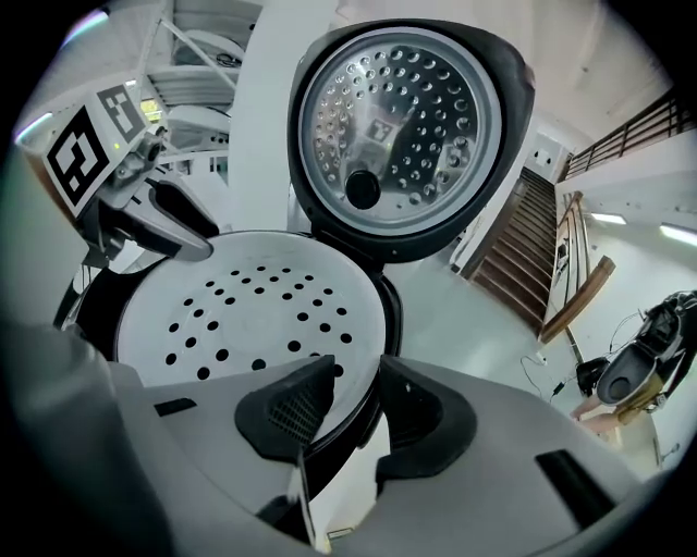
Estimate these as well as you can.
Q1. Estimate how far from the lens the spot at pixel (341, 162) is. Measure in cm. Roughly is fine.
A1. 18 centimeters

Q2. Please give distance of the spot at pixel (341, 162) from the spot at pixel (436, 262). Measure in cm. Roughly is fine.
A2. 211 centimeters

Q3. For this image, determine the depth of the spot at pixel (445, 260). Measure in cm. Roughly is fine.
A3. 210 centimeters

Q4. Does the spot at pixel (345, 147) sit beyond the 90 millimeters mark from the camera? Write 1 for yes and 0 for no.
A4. 1

